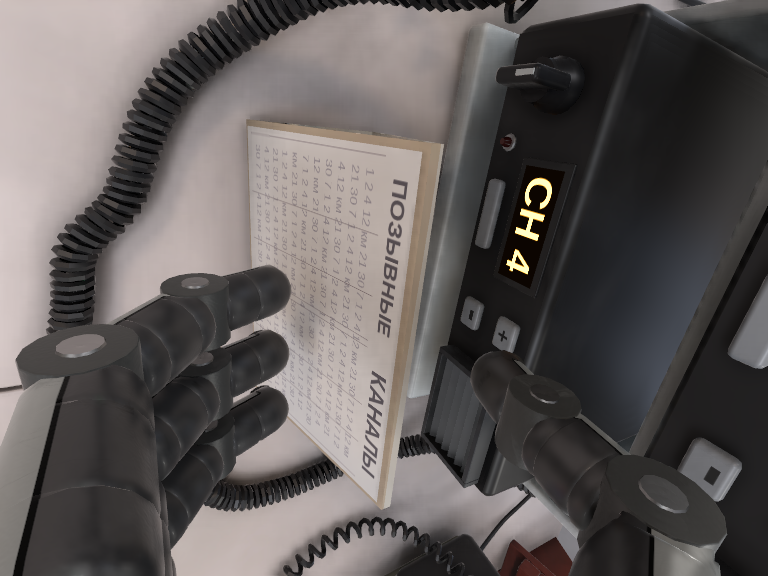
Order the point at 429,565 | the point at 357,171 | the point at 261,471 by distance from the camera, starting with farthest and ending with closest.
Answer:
the point at 429,565, the point at 261,471, the point at 357,171

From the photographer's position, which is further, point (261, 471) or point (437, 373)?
point (261, 471)

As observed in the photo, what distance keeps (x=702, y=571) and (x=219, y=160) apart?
0.193 m

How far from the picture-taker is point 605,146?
130mm

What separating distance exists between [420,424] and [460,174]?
0.194m

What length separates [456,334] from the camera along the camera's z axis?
0.197 metres

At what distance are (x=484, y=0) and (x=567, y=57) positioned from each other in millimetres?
41

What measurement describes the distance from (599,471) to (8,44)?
213mm

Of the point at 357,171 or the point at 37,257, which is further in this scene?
the point at 37,257

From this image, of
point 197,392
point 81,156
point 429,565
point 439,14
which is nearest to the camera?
point 197,392

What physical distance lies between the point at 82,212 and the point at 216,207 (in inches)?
1.94

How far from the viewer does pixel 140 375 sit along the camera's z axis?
7.3 centimetres

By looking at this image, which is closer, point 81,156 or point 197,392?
point 197,392

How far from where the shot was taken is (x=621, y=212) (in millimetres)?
148

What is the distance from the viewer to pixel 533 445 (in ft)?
0.325

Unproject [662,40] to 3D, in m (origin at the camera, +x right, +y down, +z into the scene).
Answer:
(0.088, -0.078, 0.123)

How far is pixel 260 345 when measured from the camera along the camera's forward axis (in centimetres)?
12.1

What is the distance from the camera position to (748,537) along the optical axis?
100mm

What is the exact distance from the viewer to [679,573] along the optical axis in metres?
0.063

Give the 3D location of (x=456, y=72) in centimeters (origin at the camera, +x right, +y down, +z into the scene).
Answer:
(3.9, -11.5, 20.7)

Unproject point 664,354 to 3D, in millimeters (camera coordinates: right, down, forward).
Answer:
(158, 38, 220)

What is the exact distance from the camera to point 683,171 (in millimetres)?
158

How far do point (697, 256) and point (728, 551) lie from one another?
13.9 cm
